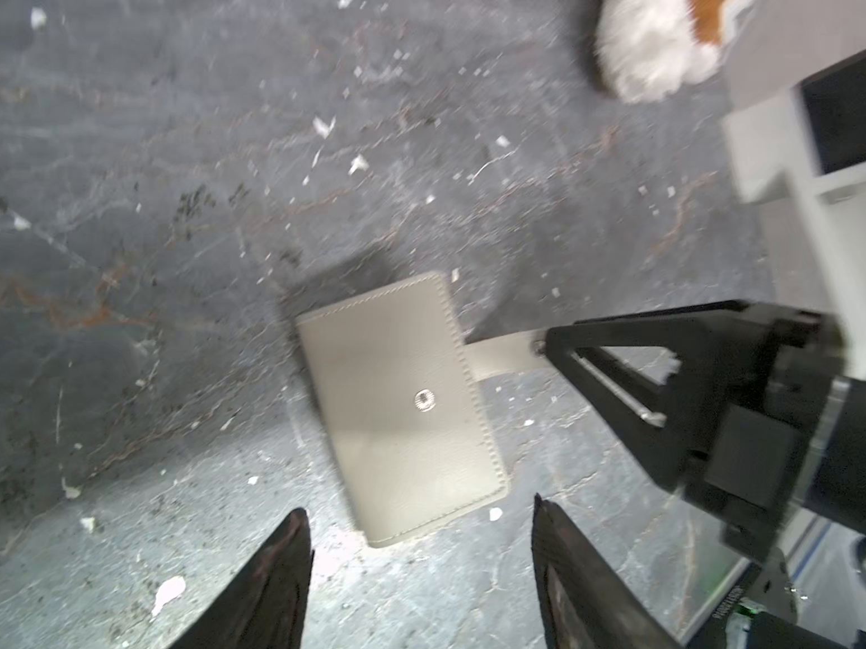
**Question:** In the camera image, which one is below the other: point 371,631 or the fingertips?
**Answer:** Point 371,631 appears below the fingertips in the camera image.

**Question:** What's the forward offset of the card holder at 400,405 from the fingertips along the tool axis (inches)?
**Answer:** Approximately 2.9 inches.

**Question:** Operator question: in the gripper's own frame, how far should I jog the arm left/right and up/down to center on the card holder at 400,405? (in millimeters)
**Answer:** Move 11 millimeters to the left and 20 millimeters down.

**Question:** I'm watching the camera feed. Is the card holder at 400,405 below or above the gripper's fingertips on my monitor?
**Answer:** The card holder at 400,405 appears above the gripper's fingertips in the picture.

